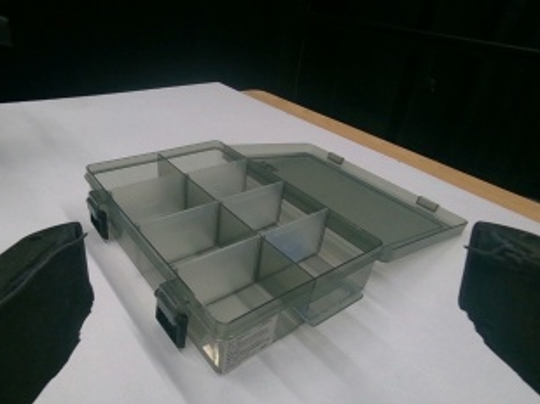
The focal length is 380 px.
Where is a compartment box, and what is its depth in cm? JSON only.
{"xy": [240, 243], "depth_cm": 23.0}
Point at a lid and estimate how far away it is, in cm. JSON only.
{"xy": [395, 214], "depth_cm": 34.8}
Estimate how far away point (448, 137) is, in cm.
154.1
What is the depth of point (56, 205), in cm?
32.5
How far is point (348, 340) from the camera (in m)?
0.226
